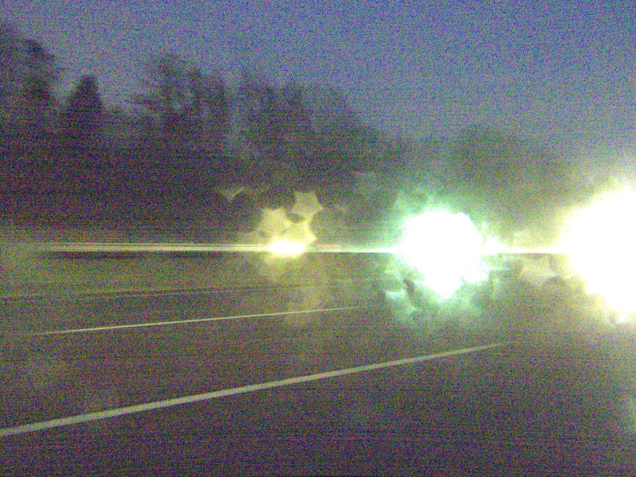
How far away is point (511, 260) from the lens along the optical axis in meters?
19.7

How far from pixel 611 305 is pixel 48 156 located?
4393 cm

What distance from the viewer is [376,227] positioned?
50.7 metres

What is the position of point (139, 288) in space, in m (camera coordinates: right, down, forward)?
(-5.14, 1.40, 11.55)

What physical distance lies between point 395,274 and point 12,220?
102 ft

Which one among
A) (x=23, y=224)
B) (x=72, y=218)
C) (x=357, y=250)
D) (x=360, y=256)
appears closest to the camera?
(x=360, y=256)

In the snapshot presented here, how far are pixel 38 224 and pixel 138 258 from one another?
2478 centimetres

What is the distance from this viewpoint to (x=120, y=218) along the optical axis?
36.2m

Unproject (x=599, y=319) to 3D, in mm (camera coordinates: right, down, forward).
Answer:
(5513, 1520, 7425)

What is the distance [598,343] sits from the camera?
564 centimetres

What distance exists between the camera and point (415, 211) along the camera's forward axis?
2188 inches

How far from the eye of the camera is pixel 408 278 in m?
16.5

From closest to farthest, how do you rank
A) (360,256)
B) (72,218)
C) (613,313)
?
(613,313) < (360,256) < (72,218)

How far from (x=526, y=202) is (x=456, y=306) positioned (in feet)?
164

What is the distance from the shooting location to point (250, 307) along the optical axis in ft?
27.2

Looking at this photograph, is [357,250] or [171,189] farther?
[171,189]

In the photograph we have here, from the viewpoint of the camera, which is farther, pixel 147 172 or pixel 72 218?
pixel 147 172

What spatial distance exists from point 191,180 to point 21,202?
14.8 meters

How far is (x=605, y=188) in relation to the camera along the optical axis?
139ft

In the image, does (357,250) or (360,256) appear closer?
(360,256)

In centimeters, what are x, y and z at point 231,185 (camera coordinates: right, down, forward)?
(-990, -585, 4589)

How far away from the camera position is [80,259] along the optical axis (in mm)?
11098

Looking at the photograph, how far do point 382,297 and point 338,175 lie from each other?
1726 inches
